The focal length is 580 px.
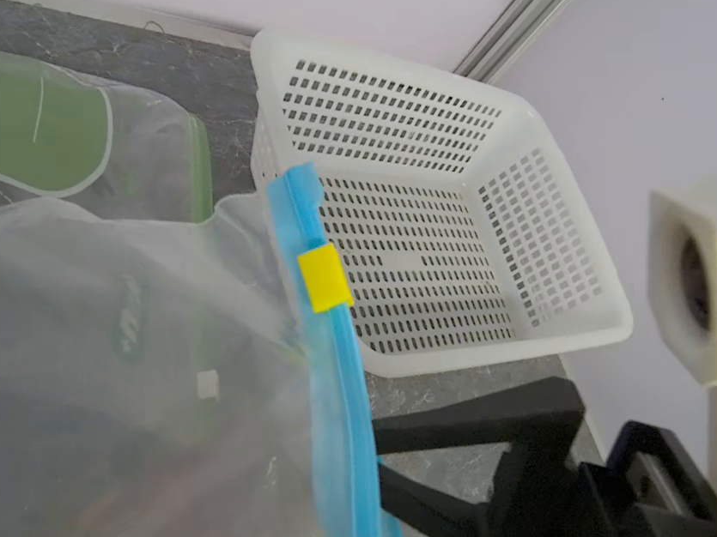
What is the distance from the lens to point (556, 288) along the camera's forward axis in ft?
1.93

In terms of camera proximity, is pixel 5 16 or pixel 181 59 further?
pixel 181 59

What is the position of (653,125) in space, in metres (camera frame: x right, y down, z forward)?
(0.314, -0.140, 0.626)

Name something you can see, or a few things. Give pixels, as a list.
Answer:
- blue zipper strip (342, 421)

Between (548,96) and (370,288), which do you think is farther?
(548,96)

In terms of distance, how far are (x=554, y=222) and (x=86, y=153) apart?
0.44 meters

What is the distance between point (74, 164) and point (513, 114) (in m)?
0.44

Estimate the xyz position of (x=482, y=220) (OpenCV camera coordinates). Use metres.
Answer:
(0.139, -0.047, 0.652)

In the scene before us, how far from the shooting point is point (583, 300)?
56.7cm

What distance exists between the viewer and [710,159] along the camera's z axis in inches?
23.03

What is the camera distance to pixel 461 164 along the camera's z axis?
649 millimetres

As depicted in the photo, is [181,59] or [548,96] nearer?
[181,59]

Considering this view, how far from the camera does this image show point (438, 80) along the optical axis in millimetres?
549

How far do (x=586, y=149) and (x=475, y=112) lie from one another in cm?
17.2

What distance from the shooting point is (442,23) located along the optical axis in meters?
0.71

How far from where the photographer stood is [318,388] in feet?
0.36

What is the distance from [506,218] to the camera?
635 millimetres

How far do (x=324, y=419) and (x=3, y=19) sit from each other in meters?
0.48
